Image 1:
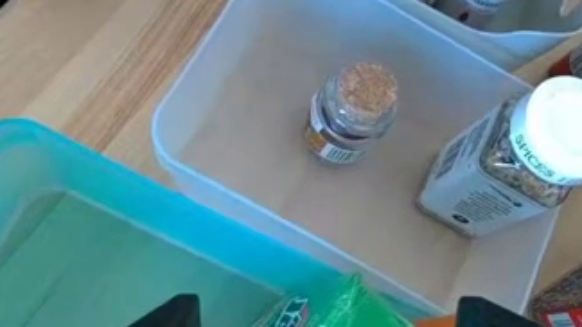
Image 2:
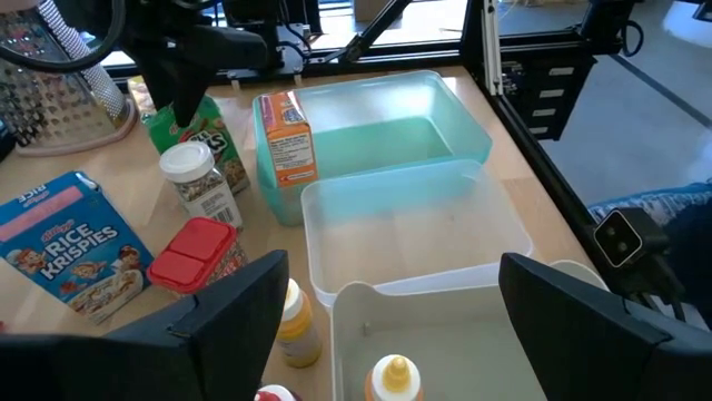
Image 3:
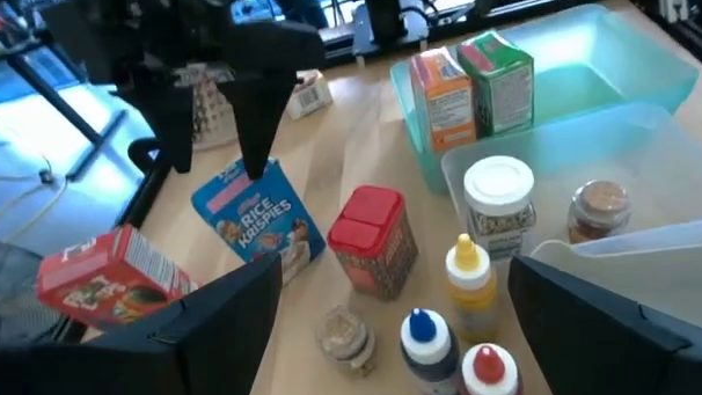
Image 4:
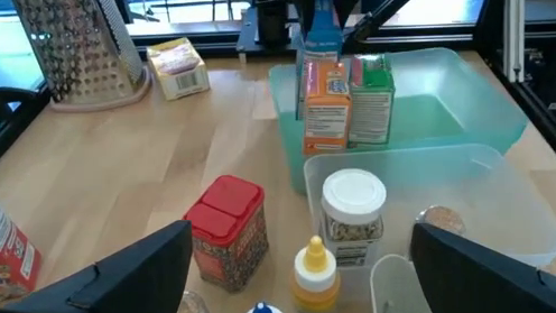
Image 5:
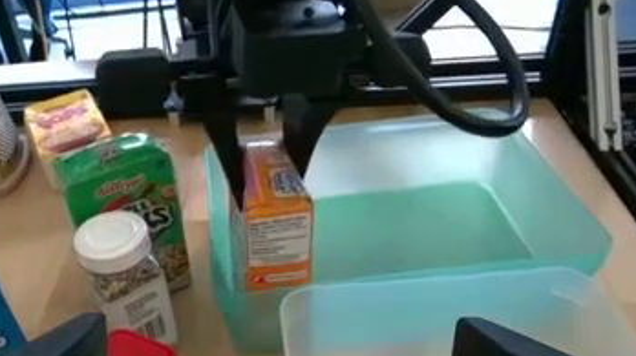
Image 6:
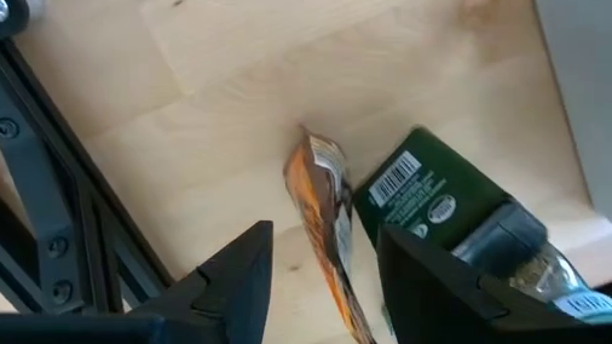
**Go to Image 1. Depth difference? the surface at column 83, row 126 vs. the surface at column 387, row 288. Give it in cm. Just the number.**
6.6

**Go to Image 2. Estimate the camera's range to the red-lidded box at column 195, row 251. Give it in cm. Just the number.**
28.7

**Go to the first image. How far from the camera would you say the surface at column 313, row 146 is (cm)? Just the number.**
32.5

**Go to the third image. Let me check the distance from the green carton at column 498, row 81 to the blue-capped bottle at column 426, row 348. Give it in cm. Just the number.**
22.7

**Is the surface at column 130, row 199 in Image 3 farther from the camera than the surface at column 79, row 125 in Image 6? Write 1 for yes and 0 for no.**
1

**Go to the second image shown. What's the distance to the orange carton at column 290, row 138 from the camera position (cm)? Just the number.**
33.0

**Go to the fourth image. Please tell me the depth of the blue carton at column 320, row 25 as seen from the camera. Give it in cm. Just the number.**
37.8

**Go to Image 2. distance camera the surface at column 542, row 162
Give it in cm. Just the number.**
46.8

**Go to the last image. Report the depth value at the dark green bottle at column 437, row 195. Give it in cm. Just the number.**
17.1

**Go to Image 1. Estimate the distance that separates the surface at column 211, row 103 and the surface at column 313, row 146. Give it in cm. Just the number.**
6.2

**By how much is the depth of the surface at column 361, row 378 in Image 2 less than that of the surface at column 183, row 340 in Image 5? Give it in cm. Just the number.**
11.9

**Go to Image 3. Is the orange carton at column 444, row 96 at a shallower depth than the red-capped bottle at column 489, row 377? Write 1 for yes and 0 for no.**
0

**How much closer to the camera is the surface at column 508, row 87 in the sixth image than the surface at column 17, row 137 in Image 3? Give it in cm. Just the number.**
309.1

